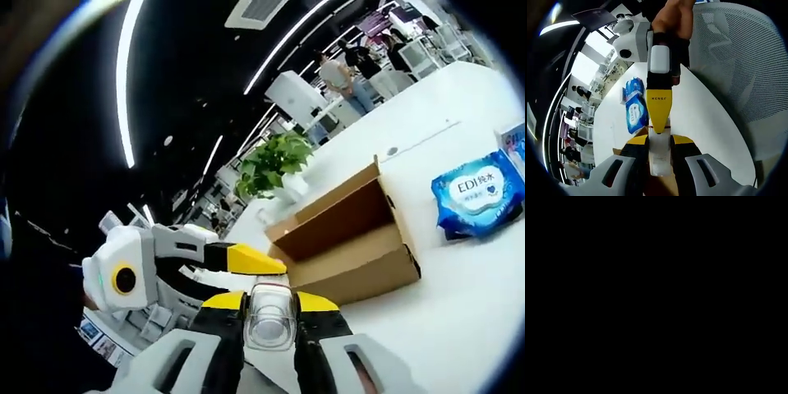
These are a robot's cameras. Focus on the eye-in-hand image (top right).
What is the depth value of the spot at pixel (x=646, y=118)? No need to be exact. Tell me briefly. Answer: It's about 36 cm away.
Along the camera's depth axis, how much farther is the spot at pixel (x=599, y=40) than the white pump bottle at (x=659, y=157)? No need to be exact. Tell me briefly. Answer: Around 294 cm, I think.
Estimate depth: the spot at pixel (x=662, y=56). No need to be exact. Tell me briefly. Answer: Looks like 8 cm.
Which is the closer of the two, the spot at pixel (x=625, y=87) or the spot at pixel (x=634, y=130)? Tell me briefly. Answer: The spot at pixel (x=634, y=130) is nearer.
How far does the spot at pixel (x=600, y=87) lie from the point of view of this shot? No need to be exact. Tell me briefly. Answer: Looks like 390 cm.
